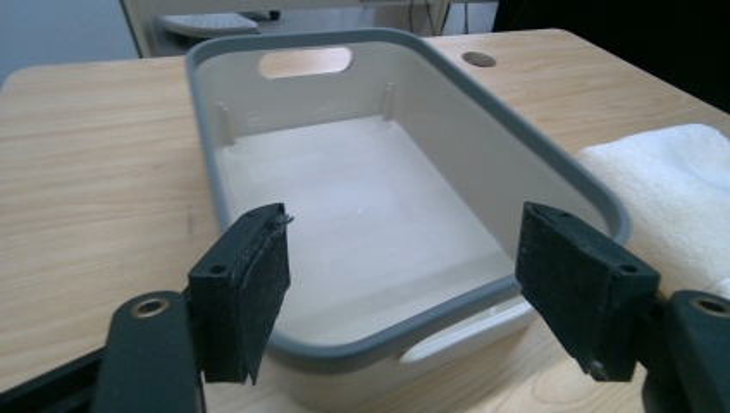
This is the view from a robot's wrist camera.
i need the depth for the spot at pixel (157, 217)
around 268mm
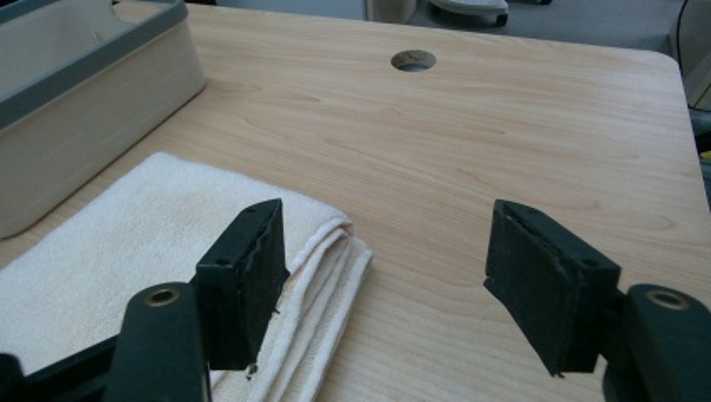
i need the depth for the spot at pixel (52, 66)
around 410mm
